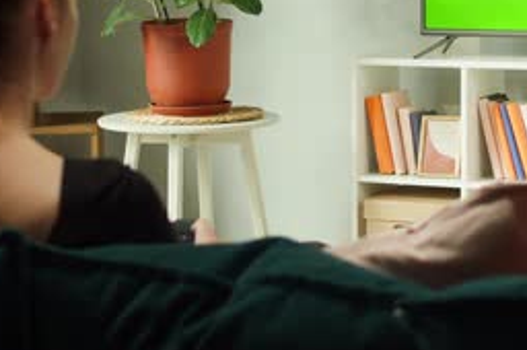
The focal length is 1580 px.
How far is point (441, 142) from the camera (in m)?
4.508
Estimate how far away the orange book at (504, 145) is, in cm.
443.0
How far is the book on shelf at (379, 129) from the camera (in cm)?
460.9
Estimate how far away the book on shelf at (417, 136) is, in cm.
457.4
